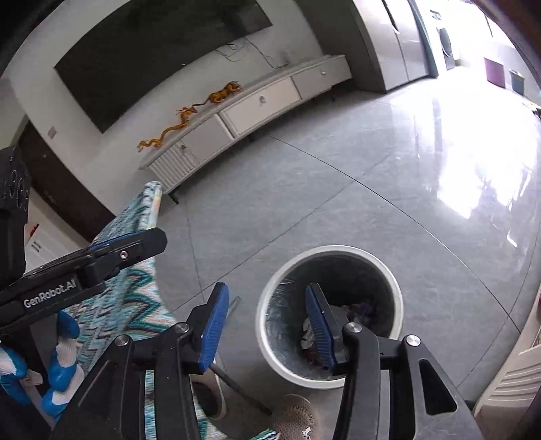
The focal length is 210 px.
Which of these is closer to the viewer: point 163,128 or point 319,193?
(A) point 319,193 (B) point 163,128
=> A
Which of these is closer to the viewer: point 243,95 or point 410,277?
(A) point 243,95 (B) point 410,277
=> B
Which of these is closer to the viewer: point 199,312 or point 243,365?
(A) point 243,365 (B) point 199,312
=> B
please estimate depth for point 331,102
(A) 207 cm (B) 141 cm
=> B
